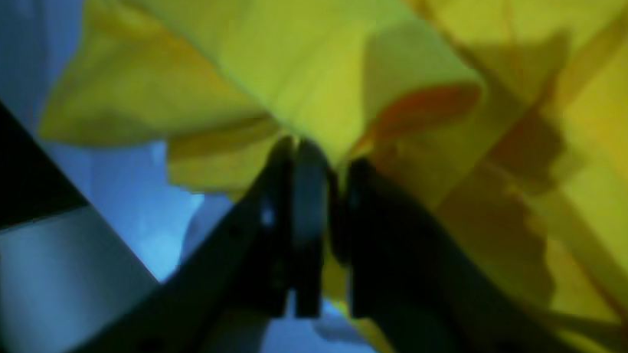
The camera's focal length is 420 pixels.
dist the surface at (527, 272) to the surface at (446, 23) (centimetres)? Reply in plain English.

Just about 9.4cm.

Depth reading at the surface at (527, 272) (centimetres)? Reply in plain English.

Looks like 14.8cm.

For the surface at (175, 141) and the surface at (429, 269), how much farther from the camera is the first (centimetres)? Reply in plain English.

That's about 16.1cm.

